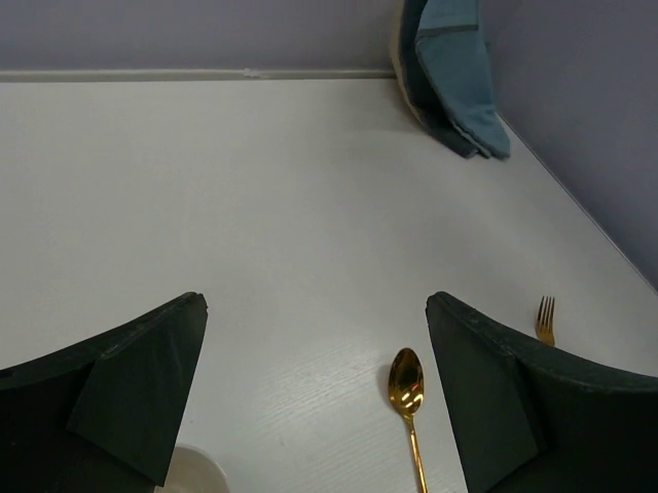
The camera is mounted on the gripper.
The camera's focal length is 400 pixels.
How far do the fingertips need to slide left or right to match up with the handle?
3.3in to the right.
If the gripper moves 1.1in in the direction it points, is it still short of the handle, or not?
Yes.
Would the gripper still be short of the gold spoon after advancing 6in in the direction it points?
No.
State the lateral offset of the gold spoon with respect to the gripper tips.
3.2in to the right.
